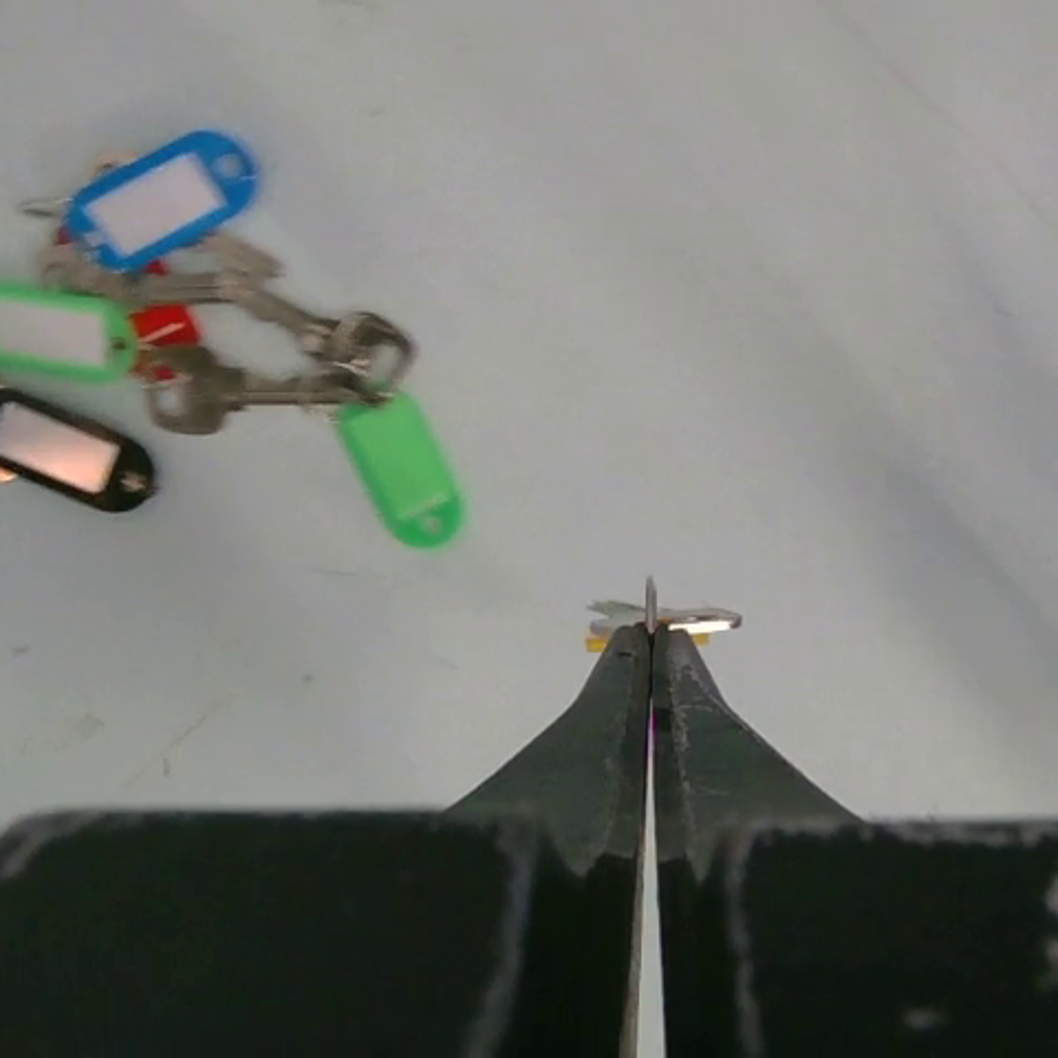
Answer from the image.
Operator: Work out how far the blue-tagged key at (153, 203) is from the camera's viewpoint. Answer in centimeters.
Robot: 24.0 cm
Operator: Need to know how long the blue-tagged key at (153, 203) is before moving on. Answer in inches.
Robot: 1.9 in
